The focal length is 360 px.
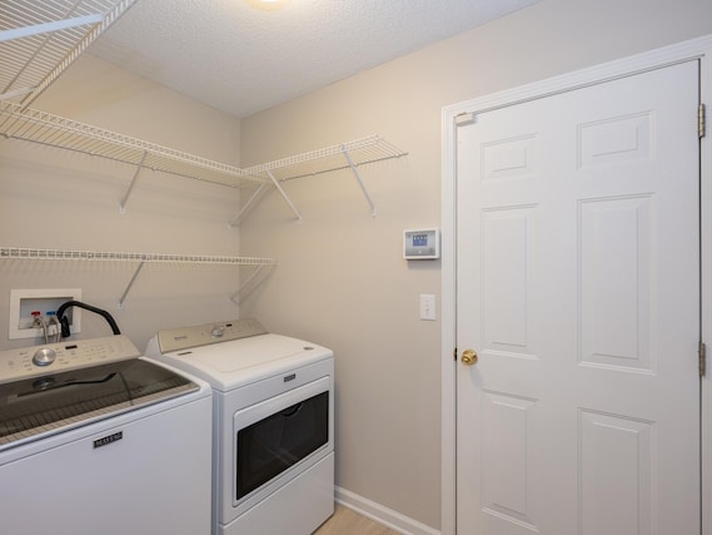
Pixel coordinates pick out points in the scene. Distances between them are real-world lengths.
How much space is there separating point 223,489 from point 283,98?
216cm

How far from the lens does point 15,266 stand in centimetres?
160

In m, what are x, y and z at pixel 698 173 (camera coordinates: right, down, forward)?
(1.17, -0.32, 1.24)

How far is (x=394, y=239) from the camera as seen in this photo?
6.22 feet

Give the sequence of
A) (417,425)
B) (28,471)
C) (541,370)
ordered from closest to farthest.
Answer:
(28,471)
(541,370)
(417,425)

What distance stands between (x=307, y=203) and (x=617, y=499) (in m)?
2.02

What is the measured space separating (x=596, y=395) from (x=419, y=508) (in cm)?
102

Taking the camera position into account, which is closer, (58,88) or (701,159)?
(701,159)

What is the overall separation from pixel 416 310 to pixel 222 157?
1.70m

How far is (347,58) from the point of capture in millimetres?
1894

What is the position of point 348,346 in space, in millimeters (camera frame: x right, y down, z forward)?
(-44, 450, 2052)

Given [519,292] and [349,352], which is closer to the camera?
[519,292]

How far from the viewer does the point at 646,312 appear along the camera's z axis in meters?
1.32

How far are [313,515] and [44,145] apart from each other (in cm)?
223

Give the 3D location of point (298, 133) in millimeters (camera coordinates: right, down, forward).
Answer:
(-368, -853, 2283)

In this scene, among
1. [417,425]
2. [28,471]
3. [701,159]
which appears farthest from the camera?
[417,425]

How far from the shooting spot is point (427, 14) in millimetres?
1586

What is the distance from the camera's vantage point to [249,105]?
241 centimetres

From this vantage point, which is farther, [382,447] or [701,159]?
[382,447]

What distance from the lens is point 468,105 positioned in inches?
65.9

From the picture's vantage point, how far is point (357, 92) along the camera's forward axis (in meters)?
2.04

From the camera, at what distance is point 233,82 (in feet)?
6.94

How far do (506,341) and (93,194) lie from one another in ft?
7.13
